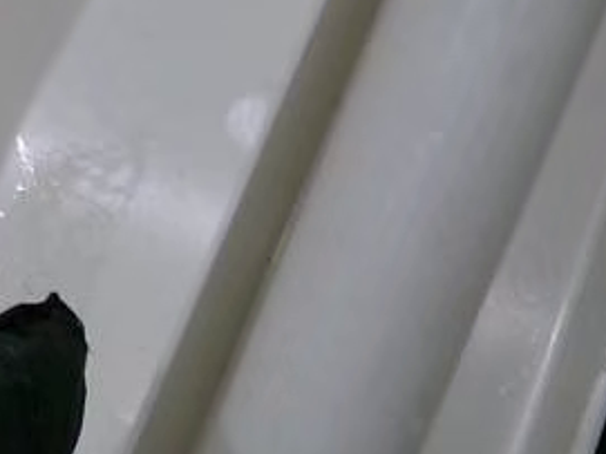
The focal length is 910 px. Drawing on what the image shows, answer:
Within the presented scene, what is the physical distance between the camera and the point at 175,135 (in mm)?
163

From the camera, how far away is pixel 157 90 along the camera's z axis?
16.6cm

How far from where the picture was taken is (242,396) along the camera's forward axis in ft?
0.427

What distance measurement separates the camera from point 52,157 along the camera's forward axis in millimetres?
165

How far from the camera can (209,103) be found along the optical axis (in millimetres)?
164

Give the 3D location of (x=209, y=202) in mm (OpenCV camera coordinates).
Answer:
(-16, -4, 158)

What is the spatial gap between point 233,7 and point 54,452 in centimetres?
10.0

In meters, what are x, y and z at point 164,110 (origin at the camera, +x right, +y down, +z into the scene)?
(-0.025, -0.021, 0.165)

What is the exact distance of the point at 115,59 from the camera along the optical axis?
0.168m

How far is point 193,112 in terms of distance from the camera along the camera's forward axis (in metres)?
0.164

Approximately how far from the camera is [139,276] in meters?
0.156

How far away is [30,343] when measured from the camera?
3.61 inches

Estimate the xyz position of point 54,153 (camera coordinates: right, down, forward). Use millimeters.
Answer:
(-45, -13, 165)
